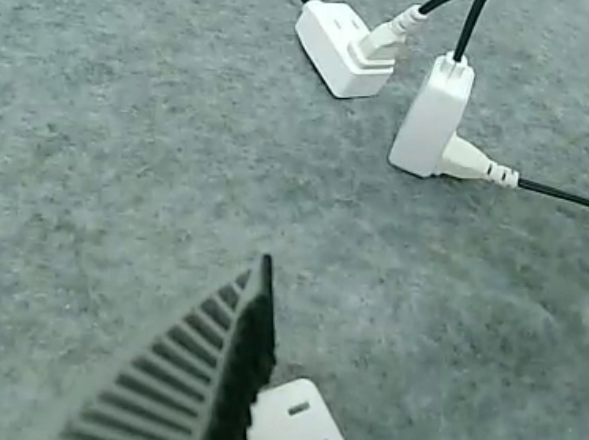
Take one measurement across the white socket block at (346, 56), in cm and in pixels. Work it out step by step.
Actual span ≈ 5.8 cm
Opposite edges: (306, 3), (375, 94)
Apparent span = sqrt((375 - 306)^2 + (94 - 3)^2) = 114 px
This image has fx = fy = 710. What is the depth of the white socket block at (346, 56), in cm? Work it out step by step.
Depth = focal length * actual span / apparent span = 710 * 5.8 / 114 = 36.1 cm
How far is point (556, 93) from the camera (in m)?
0.425
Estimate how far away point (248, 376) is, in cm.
10.5
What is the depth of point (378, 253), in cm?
28.2
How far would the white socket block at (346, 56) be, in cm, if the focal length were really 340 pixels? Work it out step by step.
Depth = focal length * actual span / apparent span = 340 * 5.8 / 114 = 17.3 cm
